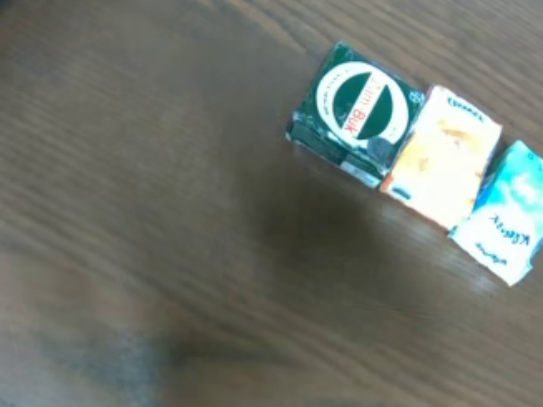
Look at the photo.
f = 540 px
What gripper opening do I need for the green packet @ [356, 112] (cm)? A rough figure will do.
approx. 6 cm
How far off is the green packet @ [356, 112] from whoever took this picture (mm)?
approx. 306 mm
